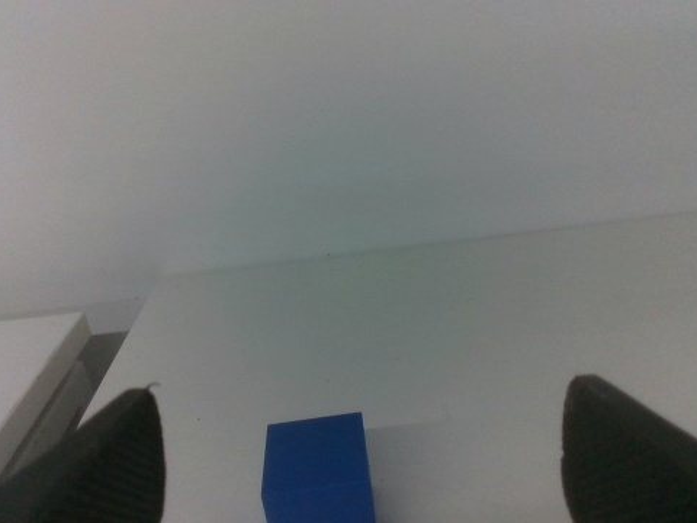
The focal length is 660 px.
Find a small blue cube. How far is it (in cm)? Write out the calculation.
Location: (318, 468)
Edges: (263, 467), (369, 467)
Apparent size = 369 - 263 = 106 px
Real size ~ 5.1 cm
Depth = focal length * real size / apparent size = 660 * 5.1 / 106 = 31.8 cm
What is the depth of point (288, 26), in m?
0.550
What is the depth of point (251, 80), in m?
0.570
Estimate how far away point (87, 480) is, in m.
0.087
